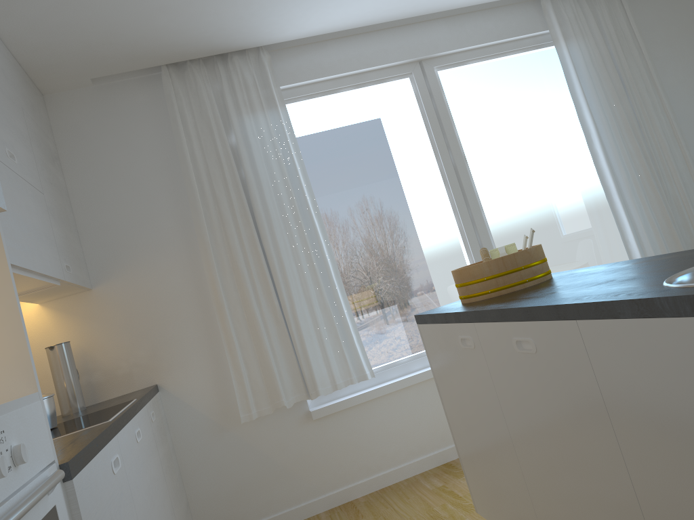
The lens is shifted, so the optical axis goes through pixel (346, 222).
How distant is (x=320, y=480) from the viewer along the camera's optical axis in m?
3.38

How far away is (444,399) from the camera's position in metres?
2.50

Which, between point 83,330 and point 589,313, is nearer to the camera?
point 589,313

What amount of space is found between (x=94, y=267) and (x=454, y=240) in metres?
2.18

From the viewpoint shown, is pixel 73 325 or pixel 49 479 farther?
pixel 73 325

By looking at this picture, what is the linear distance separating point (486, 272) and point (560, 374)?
75cm

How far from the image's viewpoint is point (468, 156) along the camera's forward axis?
13.2 ft

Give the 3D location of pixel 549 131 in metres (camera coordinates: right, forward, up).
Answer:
(1.41, 4.18, 0.64)

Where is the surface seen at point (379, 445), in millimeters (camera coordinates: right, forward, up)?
(190, 3476, -1297)

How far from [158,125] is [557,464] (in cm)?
280

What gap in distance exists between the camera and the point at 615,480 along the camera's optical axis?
1.45 m

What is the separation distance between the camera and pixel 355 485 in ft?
11.2

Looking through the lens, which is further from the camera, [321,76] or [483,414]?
[321,76]

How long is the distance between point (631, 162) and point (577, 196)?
16.3 inches

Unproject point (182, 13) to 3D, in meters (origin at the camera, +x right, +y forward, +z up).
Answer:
(-0.83, 3.02, 1.05)

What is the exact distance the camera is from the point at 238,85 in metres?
3.61

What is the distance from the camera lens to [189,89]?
356 cm

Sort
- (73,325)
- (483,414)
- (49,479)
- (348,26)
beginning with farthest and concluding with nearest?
(348,26) > (73,325) > (483,414) > (49,479)

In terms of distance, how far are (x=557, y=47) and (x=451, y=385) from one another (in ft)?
9.17

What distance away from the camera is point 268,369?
331 cm

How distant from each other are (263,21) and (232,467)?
2478mm

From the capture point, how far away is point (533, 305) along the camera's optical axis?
64.5 inches

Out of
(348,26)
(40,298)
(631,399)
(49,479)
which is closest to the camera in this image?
(49,479)
